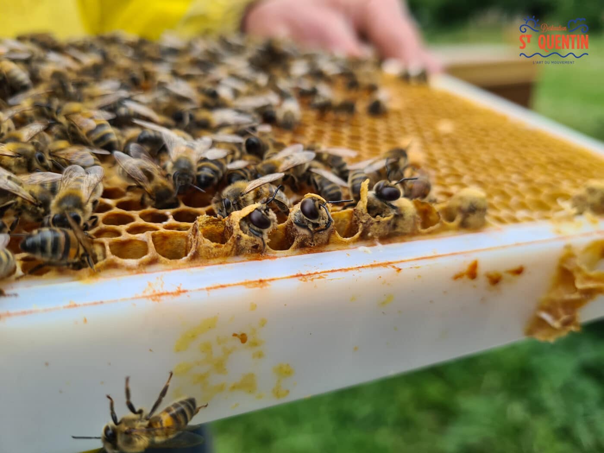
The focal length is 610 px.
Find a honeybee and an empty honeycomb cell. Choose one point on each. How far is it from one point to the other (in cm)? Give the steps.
Honeybee: at (184, 155), depth ≈ 9.3 cm
Empty honeycomb cell: at (128, 249), depth ≈ 8.5 cm
Difference across the image ≈ 1.5 cm
Depth difference = 9.3 − 8.5 = 0.8 cm
Distance = √(difference across the image² + depth difference²) = √(1.5² + 0.8²) = 1.7 cm
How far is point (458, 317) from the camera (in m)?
0.092
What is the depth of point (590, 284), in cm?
9.5
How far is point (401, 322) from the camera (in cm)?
8.8
